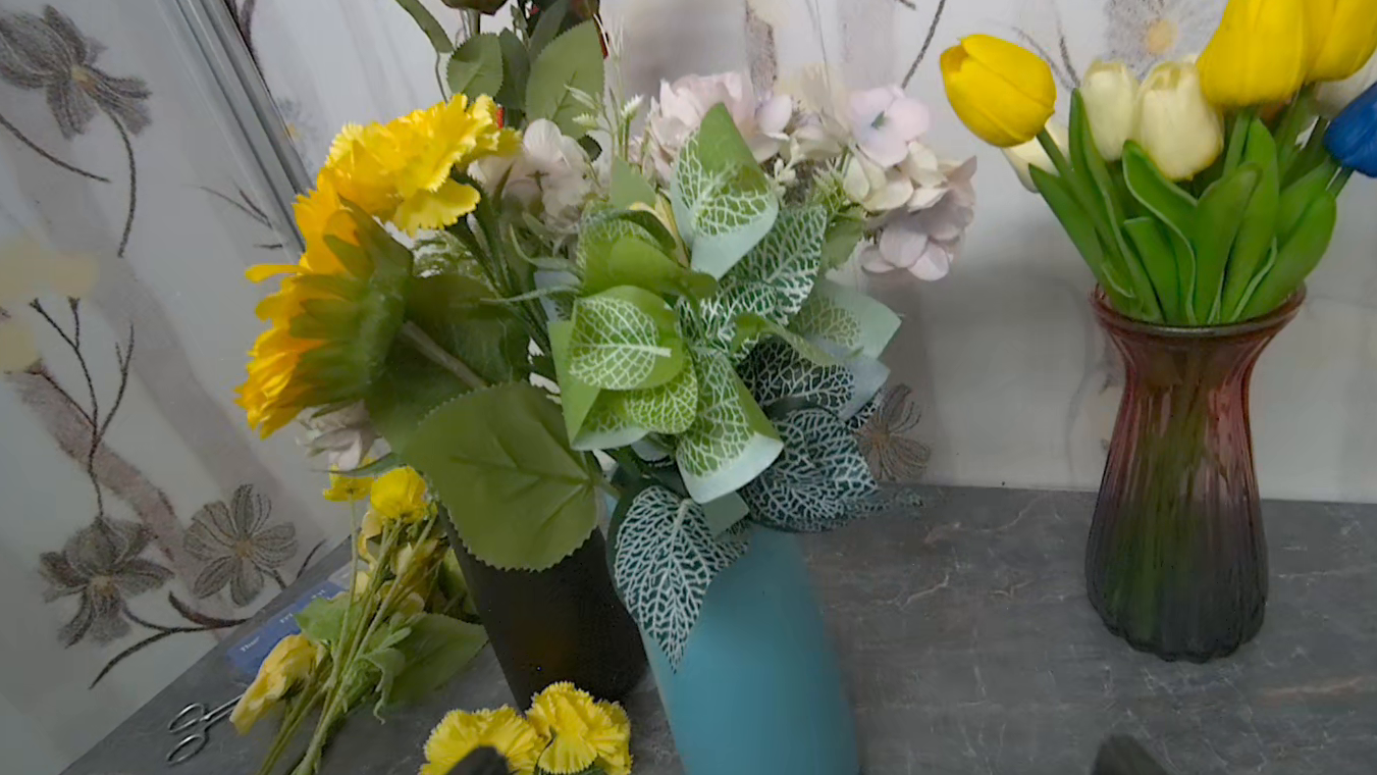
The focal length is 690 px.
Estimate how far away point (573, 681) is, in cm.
44.5
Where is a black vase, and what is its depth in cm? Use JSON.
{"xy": [560, 624], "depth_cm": 43.1}
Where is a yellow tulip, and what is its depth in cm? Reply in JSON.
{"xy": [1001, 89], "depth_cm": 26.0}
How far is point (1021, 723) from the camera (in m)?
0.424
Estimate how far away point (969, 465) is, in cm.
63.1
